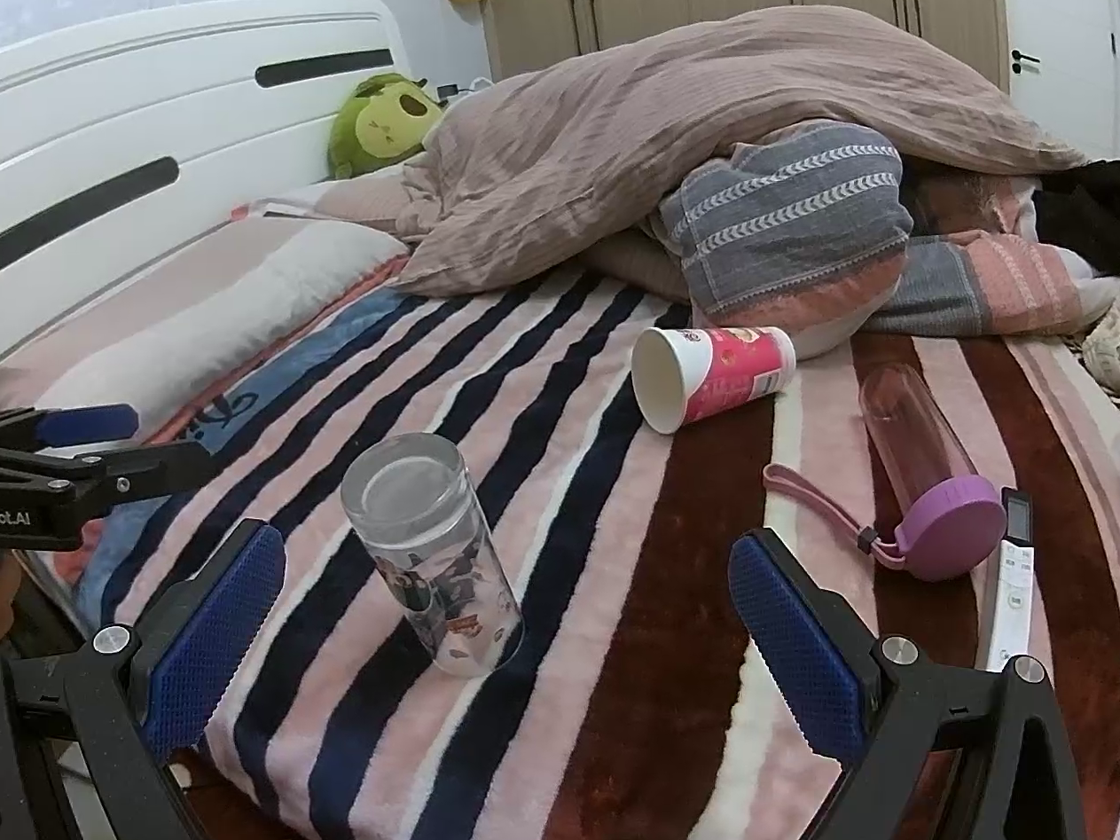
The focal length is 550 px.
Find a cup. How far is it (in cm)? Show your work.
Pixel: (411, 499)
Edge pixels: (382, 577), (490, 535)
Span in the image = √((490 − 382)² + (577 − 535)²) = 116 px
True span ≈ 5.2 cm
Distance = focal length × true span ÷ span in the image = 550 × 5.2 ÷ 116 = 24.7 cm
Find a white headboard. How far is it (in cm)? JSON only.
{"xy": [95, 147], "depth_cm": 71.2}
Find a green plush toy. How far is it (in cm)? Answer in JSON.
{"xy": [386, 119], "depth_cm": 121.6}
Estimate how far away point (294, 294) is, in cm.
66.9
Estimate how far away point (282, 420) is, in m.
0.51
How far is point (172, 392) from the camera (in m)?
0.50
